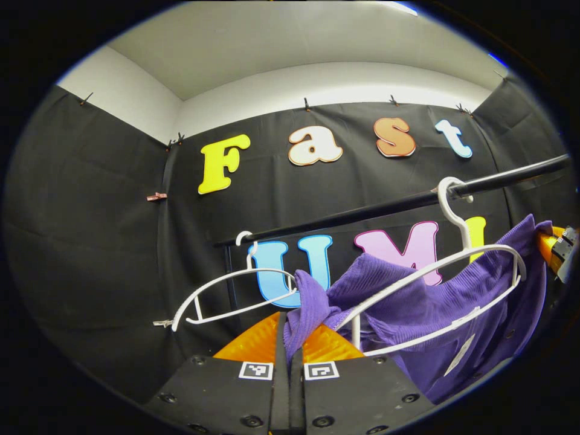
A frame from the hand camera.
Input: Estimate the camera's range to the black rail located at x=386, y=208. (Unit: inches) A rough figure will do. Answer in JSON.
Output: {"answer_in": 8}
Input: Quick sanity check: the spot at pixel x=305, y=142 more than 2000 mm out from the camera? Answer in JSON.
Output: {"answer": false}
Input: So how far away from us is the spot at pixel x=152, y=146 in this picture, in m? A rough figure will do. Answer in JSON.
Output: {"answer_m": 0.86}
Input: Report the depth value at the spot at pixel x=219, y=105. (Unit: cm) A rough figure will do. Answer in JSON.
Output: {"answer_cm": 148}
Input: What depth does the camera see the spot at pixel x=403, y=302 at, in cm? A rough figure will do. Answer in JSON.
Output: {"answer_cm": 15}
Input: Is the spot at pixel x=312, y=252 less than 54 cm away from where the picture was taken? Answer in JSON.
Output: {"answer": false}
